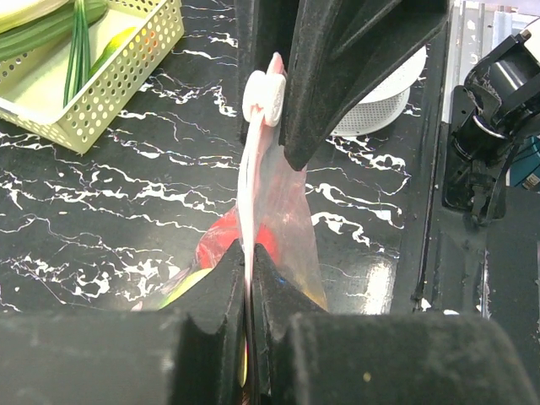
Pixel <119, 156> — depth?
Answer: About 48.8 centimeters.
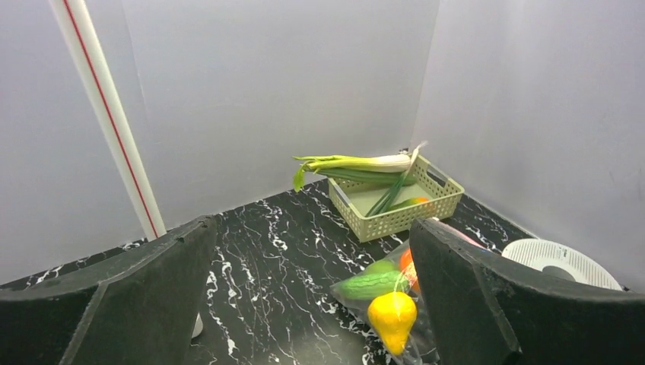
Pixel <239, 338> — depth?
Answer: About 57.3 centimeters.
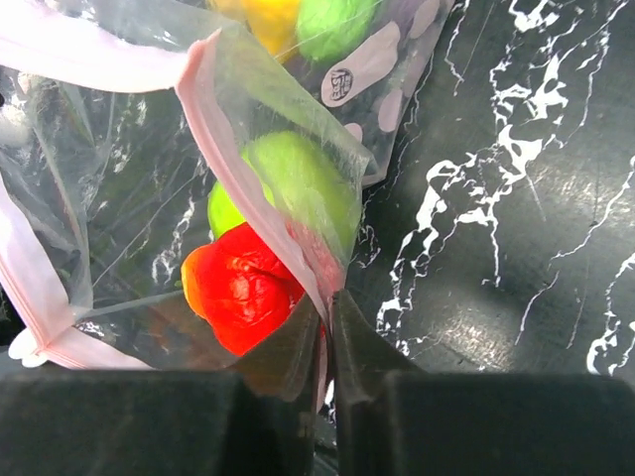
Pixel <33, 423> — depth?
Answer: About 3.2 centimeters.
